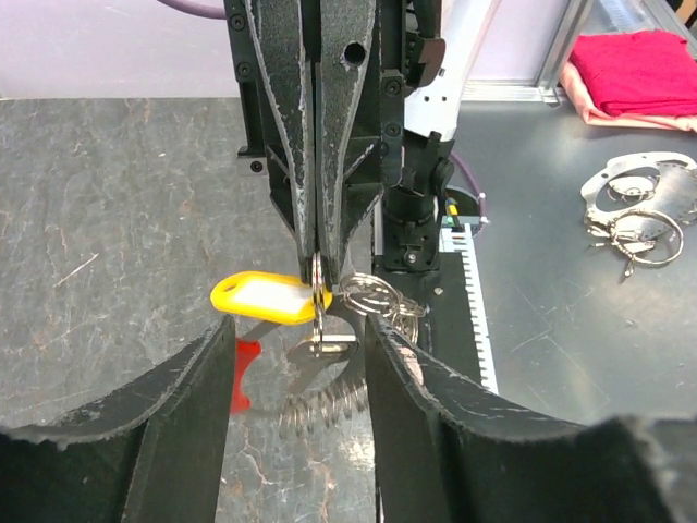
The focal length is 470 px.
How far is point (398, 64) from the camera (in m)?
0.20
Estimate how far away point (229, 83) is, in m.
0.85
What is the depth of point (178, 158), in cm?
73.8
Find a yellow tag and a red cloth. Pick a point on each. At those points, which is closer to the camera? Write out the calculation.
Yellow tag: at (266, 296), depth ≈ 16.1 cm
Red cloth: at (644, 76), depth ≈ 74.3 cm
Compare the depths: 16.1 < 74.3
Closer: yellow tag
